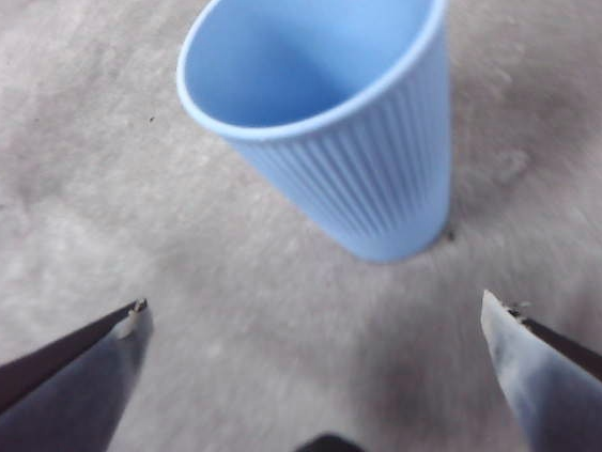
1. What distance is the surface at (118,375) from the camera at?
4.4 inches
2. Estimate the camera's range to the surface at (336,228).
7.1 inches
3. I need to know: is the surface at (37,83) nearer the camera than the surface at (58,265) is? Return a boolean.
false
